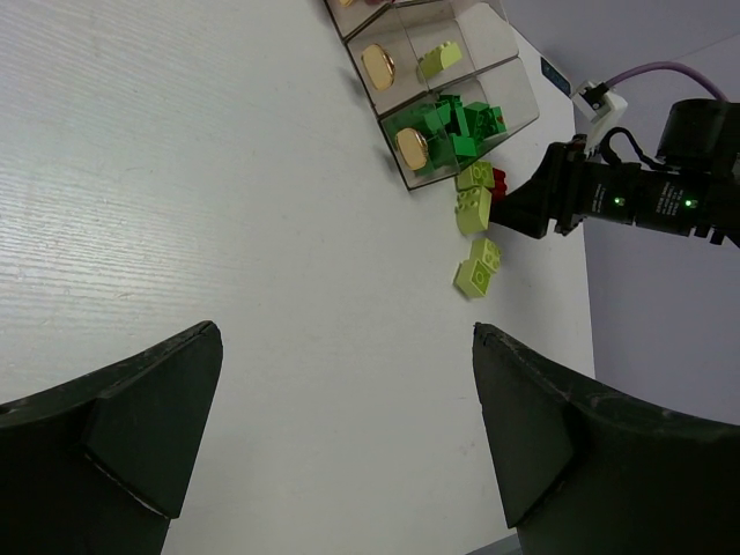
Operator: farther from camera: the surface at (480, 453) or the surface at (94, 109)?
Robot: the surface at (480, 453)
Operator: Compared with the surface at (65, 296), is the surface at (549, 183) closer to the camera? Answer yes or no.
Robot: no
Operator: Which has the larger distance to the camera, the surface at (353, 141) or the surface at (185, 133)?
Robot: Looks like the surface at (353, 141).
Operator: Find the distance between the surface at (594, 193) and the camera. In centimetres, please. No need to be exact.
Robot: That's 45 cm.
